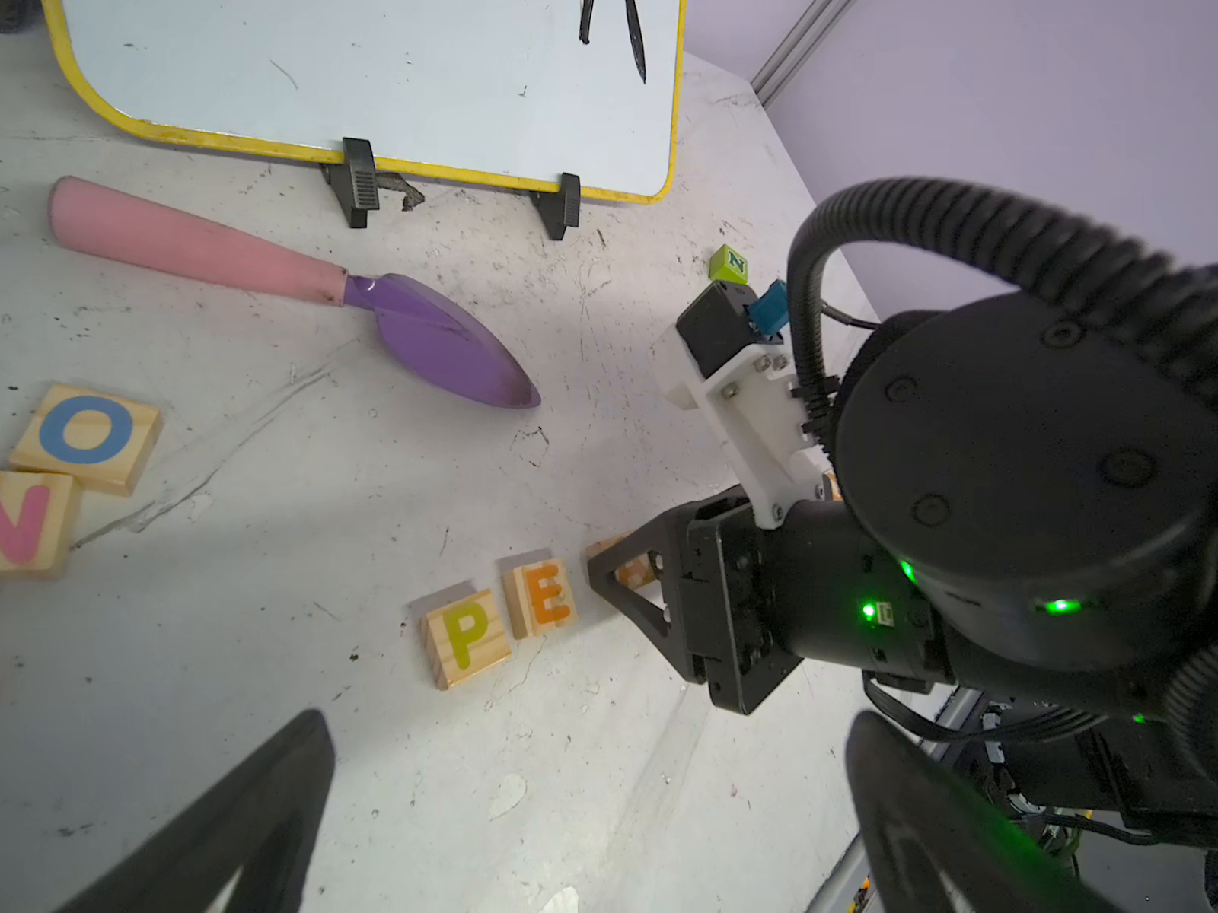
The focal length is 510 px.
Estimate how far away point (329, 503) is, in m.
0.222
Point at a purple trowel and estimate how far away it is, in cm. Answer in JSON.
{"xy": [108, 223], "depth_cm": 19.7}
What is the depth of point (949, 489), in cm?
9.8
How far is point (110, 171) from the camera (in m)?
0.226
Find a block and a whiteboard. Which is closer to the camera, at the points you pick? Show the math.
Block: at (93, 432), depth ≈ 17.6 cm
Whiteboard: at (473, 90), depth ≈ 29.7 cm
Depths: 17.6 < 29.7
Closer to the camera: block
